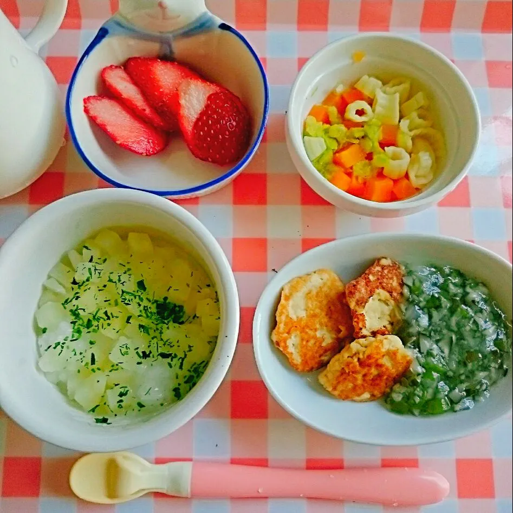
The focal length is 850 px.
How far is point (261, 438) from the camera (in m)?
0.304
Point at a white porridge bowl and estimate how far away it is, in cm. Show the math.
Pixel: (388, 67)
Edge pixels: (295, 80), (477, 143)
Size in the image = √((477 − 295)² + (143 − 80)²) = 193 px
Physical size ≈ 7.1 cm
Depth = focal length × physical size / size in the image = 850 × 7.1 / 193 = 31.3 cm
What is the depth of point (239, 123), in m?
0.310
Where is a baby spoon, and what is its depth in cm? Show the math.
Pixel: (248, 481)
Edge pixels: (69, 476), (448, 487)
Size in the image = √((448 − 69)² + (487 − 476)²) = 379 px
Physical size ≈ 13.2 cm
Depth = focal length × physical size / size in the image = 850 × 13.2 / 379 = 29.6 cm
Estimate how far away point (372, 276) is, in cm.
29.9
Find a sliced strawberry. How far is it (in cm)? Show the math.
Pixel: (213, 121)
Edge pixels: (188, 79), (235, 160)
Size in the image = √((235 − 188)² + (160 − 79)²) = 94 px
Physical size ≈ 3.4 cm
Depth = focal length × physical size / size in the image = 850 × 3.4 / 94 = 30.7 cm
